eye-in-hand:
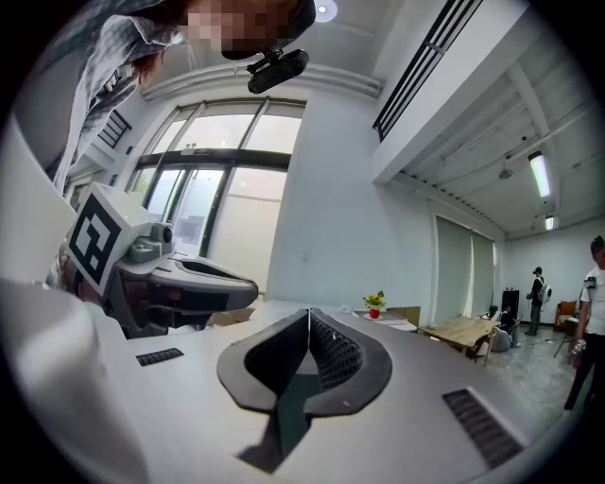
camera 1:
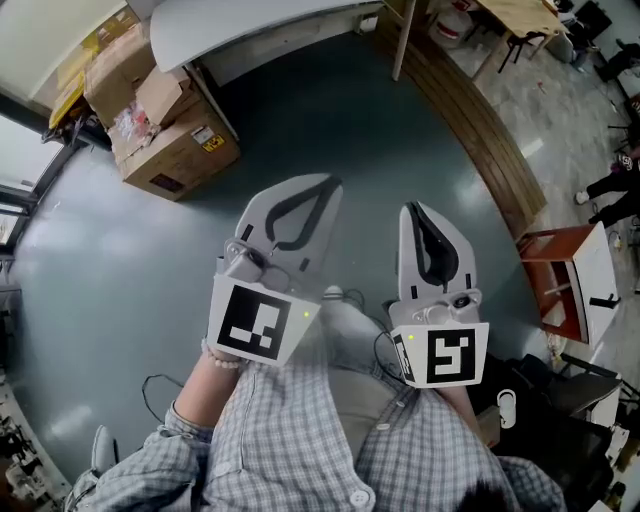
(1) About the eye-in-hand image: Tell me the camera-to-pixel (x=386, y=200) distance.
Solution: ~175 centimeters
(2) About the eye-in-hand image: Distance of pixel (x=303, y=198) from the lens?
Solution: ~163 centimeters
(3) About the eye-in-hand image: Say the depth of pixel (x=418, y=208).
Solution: ~181 centimeters
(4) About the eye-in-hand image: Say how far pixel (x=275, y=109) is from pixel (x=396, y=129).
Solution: ~235 centimeters
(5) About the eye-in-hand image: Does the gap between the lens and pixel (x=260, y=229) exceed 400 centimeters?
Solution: no
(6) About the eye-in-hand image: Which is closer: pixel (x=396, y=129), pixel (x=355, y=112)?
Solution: pixel (x=396, y=129)
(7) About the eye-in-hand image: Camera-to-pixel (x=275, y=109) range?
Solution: ~221 centimeters
